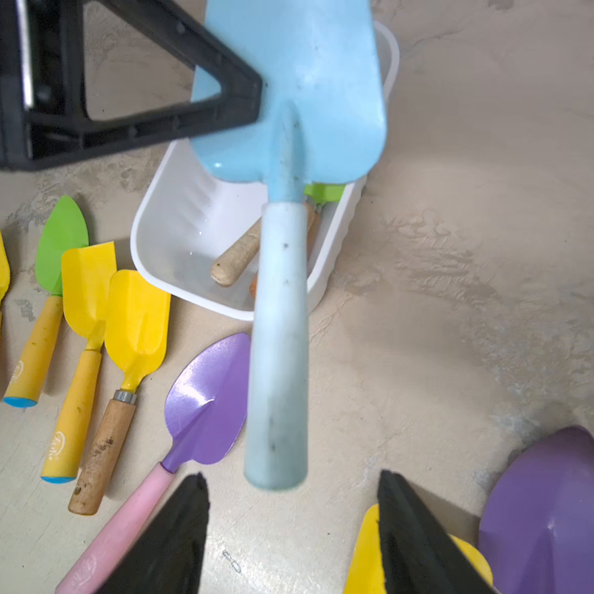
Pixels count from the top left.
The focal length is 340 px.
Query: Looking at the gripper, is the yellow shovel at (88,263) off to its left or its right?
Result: left
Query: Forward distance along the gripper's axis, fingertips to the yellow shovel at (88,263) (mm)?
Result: 259
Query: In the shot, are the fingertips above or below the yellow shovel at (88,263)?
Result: below
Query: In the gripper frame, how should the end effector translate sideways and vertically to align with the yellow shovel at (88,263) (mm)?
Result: left by 205; down by 33
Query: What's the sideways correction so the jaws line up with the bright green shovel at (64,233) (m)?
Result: left by 0.250
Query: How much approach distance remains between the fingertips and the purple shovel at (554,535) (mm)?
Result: 62
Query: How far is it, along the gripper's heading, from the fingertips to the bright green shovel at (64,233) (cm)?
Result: 30.2
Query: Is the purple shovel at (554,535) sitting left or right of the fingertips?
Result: right
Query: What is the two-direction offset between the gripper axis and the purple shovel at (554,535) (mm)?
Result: right by 155; down by 118
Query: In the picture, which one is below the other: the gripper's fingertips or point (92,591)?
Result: point (92,591)
